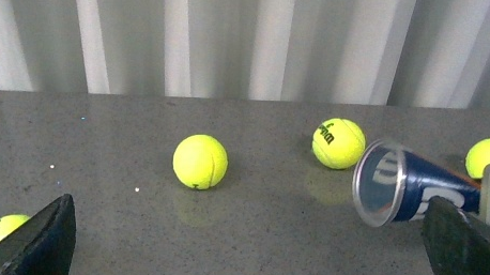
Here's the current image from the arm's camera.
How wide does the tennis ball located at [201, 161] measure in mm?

I'd estimate 65 mm.

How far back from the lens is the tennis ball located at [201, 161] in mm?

The tennis ball located at [201, 161] sits about 507 mm away.

